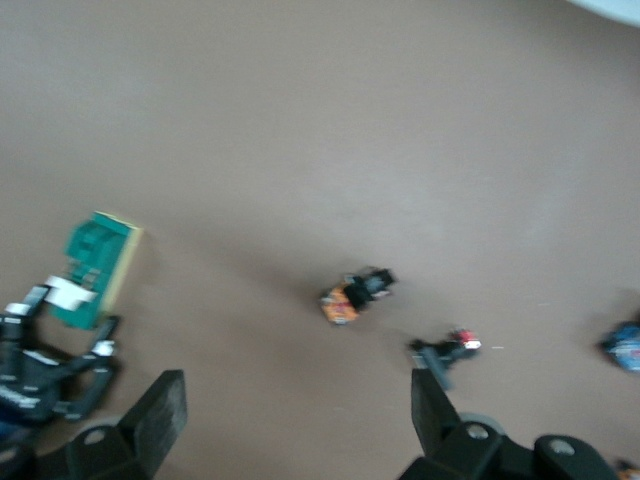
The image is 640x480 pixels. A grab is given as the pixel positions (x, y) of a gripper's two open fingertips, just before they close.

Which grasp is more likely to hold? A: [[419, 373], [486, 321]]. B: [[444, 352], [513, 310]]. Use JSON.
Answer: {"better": "A", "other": "finger_hits_object"}

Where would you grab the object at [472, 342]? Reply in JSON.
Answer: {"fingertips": [[434, 324], [451, 384]]}

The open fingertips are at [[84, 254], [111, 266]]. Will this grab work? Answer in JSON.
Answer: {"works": false, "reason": "too_narrow"}

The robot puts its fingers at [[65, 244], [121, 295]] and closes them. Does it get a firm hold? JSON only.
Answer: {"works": true}

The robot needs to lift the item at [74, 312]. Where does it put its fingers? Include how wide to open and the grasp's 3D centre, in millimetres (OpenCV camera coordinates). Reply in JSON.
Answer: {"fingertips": [[60, 273], [126, 279]], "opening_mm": 74, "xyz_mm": [-245, 37, 410]}

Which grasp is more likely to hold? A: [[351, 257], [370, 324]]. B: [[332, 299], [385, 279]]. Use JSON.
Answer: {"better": "A", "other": "too_narrow"}

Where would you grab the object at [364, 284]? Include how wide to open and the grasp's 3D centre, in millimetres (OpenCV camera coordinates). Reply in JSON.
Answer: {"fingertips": [[345, 264], [372, 314]], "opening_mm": 60, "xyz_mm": [38, 51, 408]}

